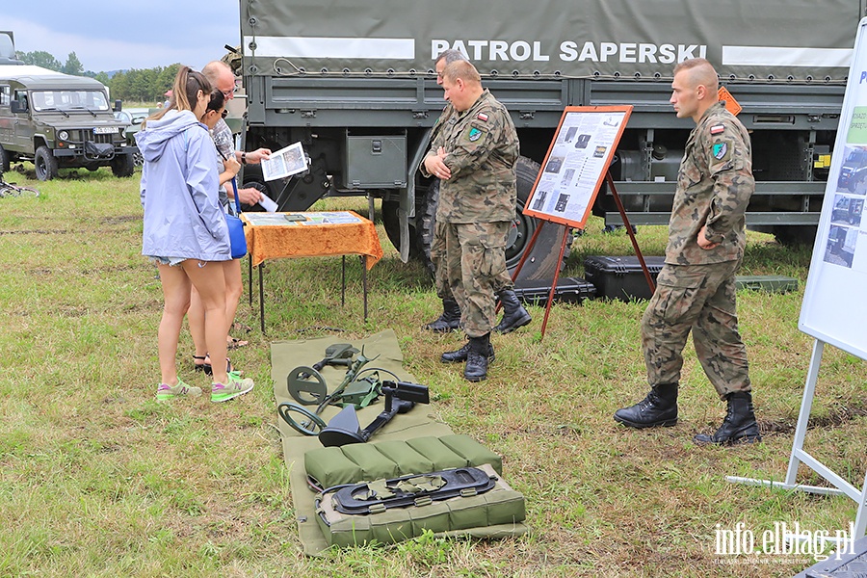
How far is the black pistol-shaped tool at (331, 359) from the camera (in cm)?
511.7
